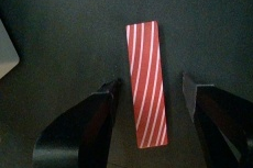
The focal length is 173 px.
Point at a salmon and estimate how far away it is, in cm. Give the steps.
Location: (146, 84)
Edges: (130, 86), (162, 83)
Size in pixels = √((162 - 130)² + (86 - 83)²) = 32 px
Physical size ≈ 2.7 cm
Distance from the camera = focal length × physical size / size in pixels = 173 × 2.7 / 32 = 14.6 cm
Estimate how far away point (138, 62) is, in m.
0.144
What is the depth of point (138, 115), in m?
0.146
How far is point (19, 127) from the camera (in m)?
0.170
